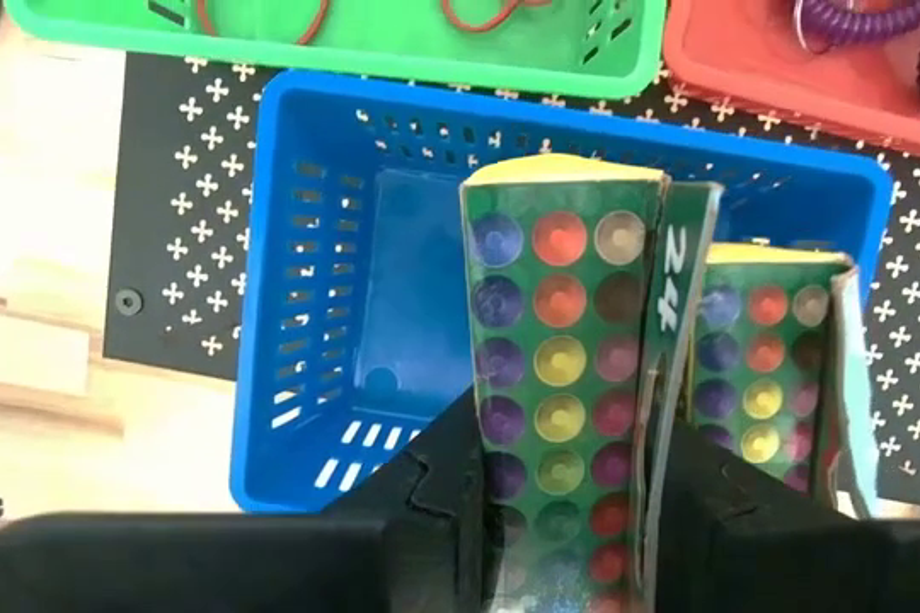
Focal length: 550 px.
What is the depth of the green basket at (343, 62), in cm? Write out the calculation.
Actual size ≈ 12.9 cm
Edges: (113, 49), (660, 49)
Size in pixels = 660 - 113 = 547 px
Depth = focal length × actual size / size in pixels = 550 × 12.9 / 547 = 13.0 cm
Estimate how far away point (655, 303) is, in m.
0.070
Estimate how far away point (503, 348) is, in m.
0.075
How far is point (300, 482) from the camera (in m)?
0.153
